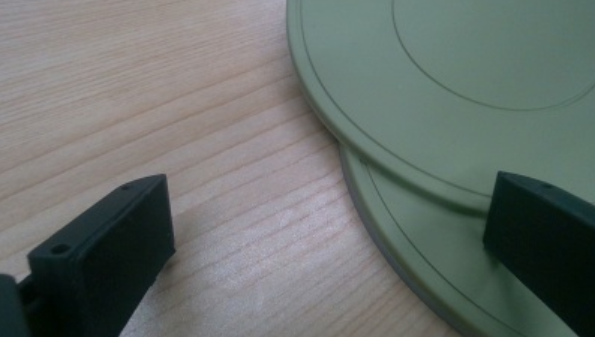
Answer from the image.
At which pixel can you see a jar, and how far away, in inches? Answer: I can't find the jar in this picture.
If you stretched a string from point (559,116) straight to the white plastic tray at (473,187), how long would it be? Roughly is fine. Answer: I can't find the white plastic tray in this picture.
Depth reading at the light wooden table at (126,99)? Roughly is fine. Answer: Approx. 5 in.
